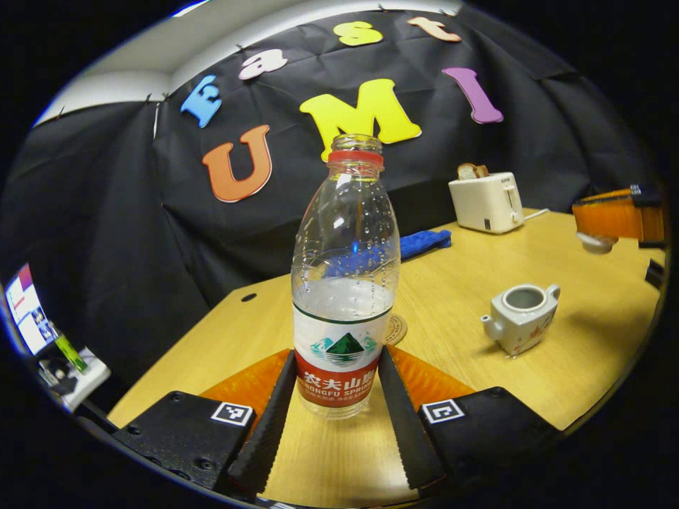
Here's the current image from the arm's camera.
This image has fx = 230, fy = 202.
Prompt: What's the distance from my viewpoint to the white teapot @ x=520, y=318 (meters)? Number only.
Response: 0.135

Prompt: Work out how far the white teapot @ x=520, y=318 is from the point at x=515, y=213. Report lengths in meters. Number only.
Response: 0.409

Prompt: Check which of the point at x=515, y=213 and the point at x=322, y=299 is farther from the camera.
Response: point at x=515, y=213

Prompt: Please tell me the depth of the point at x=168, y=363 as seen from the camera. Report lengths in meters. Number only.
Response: 0.299

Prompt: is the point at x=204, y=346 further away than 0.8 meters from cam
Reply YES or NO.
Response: NO.

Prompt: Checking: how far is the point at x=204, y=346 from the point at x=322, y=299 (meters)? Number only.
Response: 0.395

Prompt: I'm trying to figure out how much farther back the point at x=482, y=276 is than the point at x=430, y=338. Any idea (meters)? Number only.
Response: 0.089

